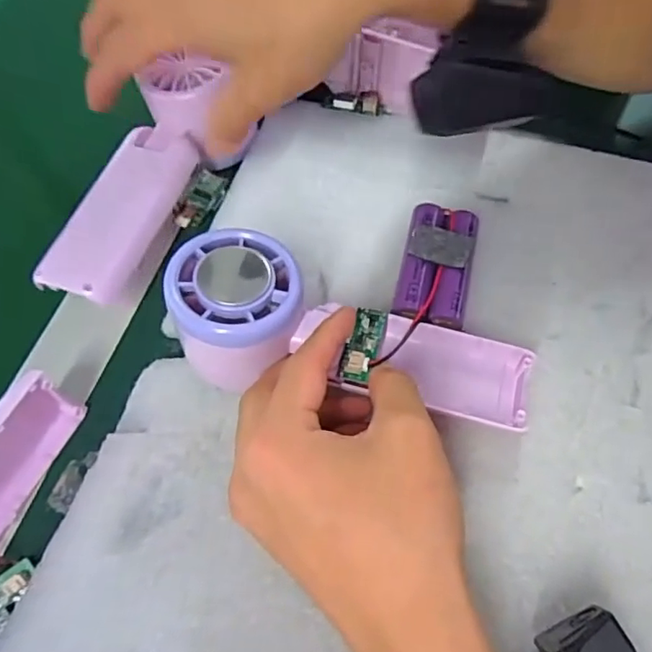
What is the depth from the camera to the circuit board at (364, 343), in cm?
25.7
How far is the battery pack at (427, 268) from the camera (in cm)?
29.3
